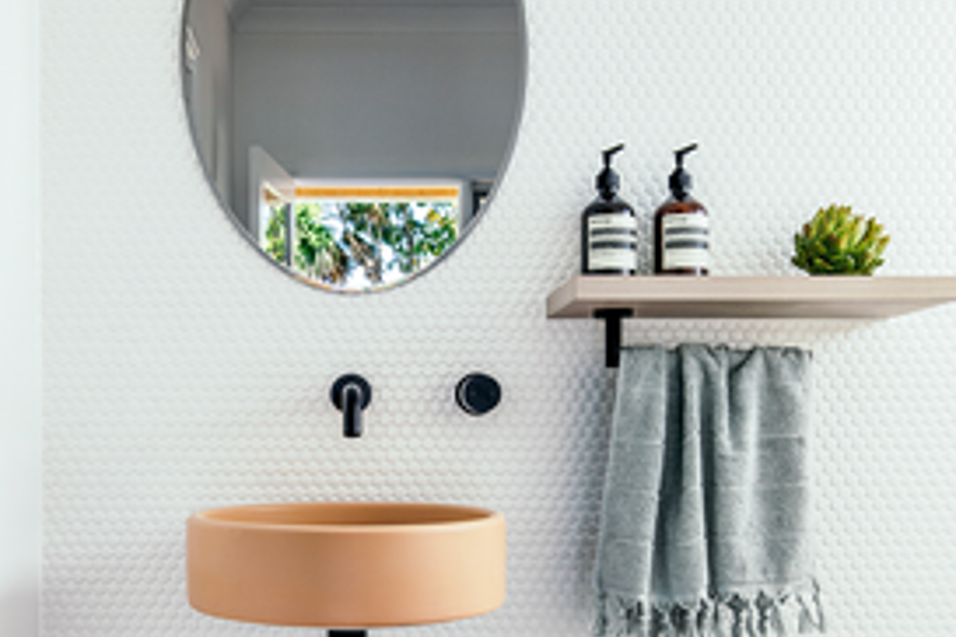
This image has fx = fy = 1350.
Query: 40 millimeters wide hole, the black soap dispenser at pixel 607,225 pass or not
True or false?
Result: false
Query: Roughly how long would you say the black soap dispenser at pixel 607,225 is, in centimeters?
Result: 18.0 centimeters
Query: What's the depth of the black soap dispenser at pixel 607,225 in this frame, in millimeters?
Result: 1986 millimeters
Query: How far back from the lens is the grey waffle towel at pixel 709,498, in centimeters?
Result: 197.6 centimeters
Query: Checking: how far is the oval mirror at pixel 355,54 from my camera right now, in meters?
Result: 2.105 meters
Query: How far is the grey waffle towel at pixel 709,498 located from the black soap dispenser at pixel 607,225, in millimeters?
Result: 426 millimeters
